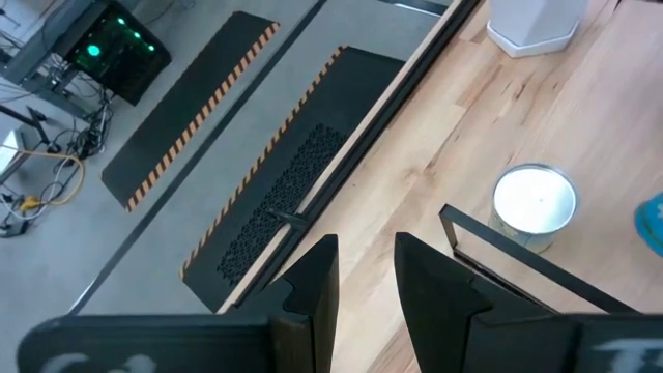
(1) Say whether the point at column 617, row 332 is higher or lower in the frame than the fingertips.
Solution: Lower.
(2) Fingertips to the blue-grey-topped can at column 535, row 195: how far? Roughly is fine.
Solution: Roughly 0.26 m.
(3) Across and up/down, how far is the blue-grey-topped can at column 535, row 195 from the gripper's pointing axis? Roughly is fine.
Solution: 0.17 m right, 0.05 m down.
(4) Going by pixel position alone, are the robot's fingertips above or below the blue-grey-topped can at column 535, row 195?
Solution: Below.
